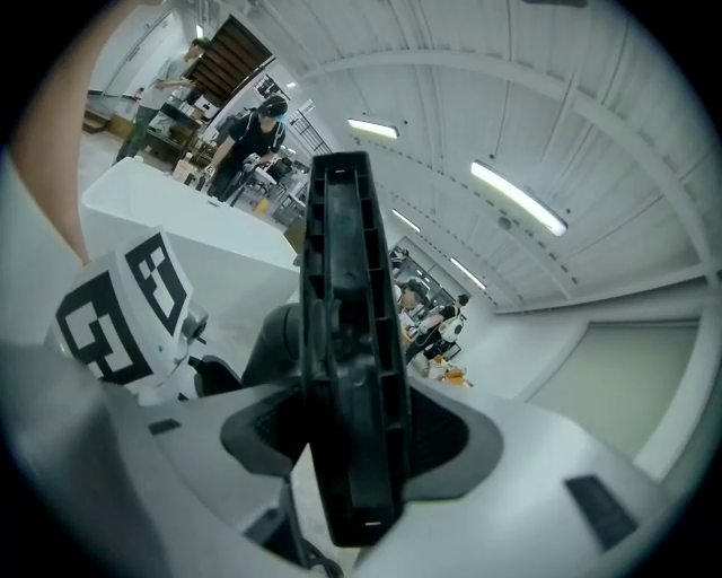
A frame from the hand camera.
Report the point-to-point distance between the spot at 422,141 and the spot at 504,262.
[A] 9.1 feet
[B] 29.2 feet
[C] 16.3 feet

[A]

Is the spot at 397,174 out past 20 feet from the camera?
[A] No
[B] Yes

[A]

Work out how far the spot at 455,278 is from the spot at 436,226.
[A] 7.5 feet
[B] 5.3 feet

[B]

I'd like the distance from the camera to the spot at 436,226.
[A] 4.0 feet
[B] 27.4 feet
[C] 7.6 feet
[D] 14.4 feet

[D]

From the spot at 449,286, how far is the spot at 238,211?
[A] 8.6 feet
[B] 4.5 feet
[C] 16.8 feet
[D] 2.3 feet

[C]

